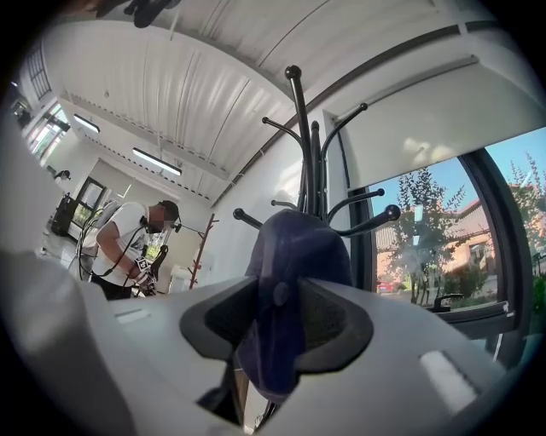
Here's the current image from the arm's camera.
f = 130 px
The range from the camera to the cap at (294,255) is 11 centimeters.
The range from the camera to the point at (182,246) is 284 centimeters.
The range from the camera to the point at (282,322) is 9 centimeters.
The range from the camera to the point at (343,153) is 77 centimeters.
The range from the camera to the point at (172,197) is 322 centimeters.
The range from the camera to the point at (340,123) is 27 centimeters.
